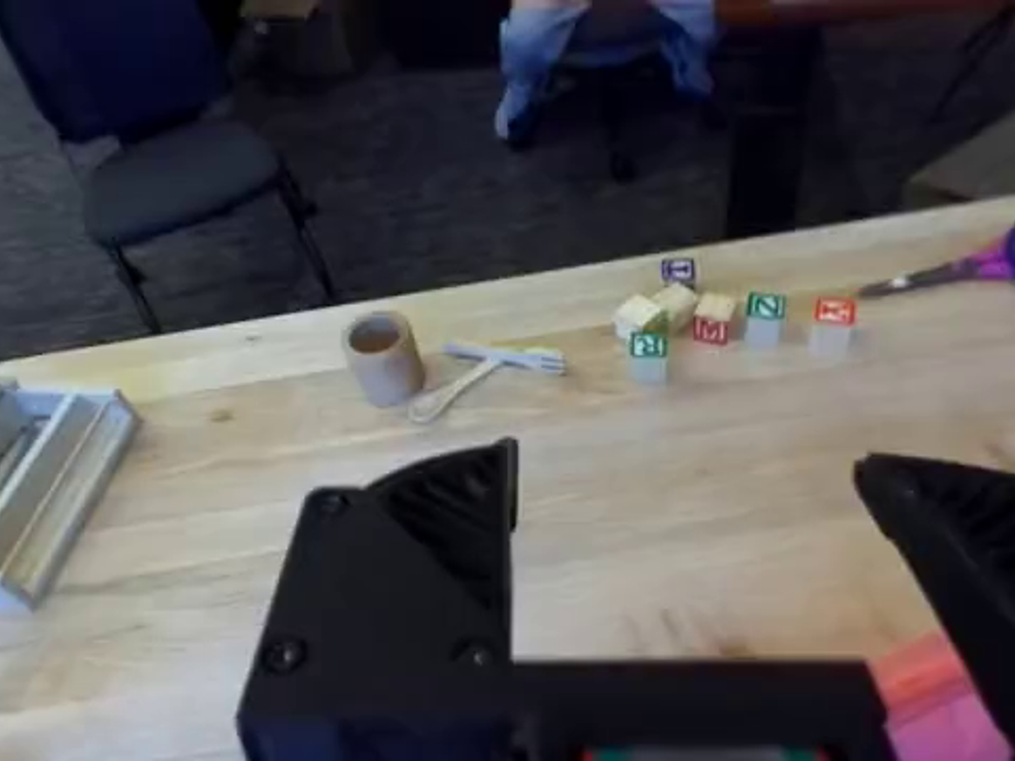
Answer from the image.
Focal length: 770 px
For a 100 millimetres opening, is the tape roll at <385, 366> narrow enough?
yes
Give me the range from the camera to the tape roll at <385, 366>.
631 millimetres
